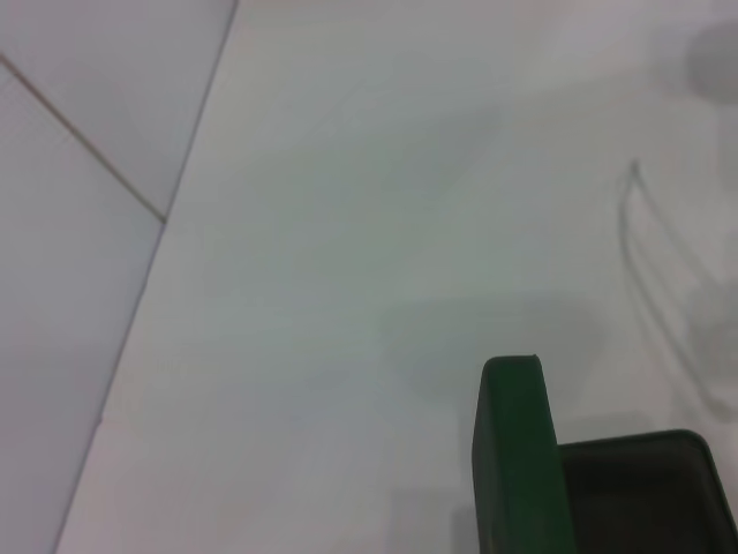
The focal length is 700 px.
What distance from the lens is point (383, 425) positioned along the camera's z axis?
0.35 meters

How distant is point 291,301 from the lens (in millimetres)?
414

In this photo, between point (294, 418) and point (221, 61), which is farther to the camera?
point (221, 61)

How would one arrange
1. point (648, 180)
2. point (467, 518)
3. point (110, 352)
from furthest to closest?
point (110, 352) → point (648, 180) → point (467, 518)

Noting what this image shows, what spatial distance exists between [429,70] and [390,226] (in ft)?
0.42

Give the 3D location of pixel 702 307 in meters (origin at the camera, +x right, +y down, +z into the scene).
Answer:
(0.155, 0.012, 0.321)

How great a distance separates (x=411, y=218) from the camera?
414 mm

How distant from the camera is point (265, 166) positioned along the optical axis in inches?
19.22

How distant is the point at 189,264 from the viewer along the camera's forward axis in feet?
1.52

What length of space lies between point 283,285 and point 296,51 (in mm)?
219

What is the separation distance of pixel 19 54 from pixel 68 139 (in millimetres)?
50

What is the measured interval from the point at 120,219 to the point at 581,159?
10.95 inches

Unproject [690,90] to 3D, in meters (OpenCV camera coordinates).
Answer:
(0.180, -0.104, 0.388)

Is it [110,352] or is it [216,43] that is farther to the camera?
[216,43]

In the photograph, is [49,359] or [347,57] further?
[347,57]

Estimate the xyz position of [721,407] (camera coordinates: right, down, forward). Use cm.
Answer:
(15.0, 5.3, 29.6)

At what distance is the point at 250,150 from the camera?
50.4 cm

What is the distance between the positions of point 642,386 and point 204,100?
0.39m

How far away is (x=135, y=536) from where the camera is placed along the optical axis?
368 millimetres

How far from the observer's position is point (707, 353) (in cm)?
31.0

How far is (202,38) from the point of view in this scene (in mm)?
546

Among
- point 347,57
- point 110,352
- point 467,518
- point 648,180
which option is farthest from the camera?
point 347,57

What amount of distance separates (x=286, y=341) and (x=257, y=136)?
0.586 ft
